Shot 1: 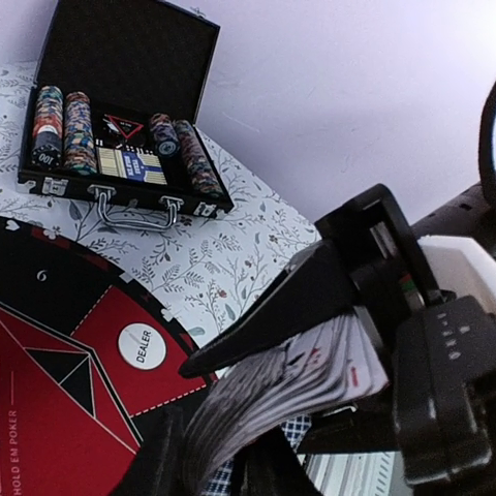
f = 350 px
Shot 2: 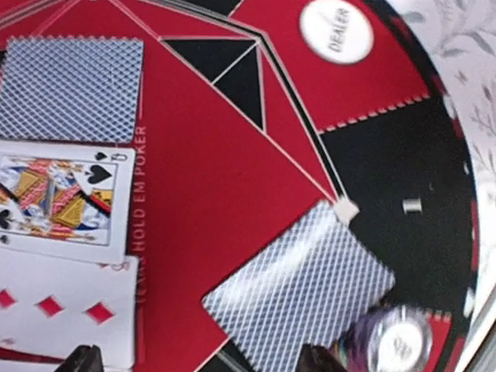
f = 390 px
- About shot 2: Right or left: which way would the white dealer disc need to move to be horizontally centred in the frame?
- Left
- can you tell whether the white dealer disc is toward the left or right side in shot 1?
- Left
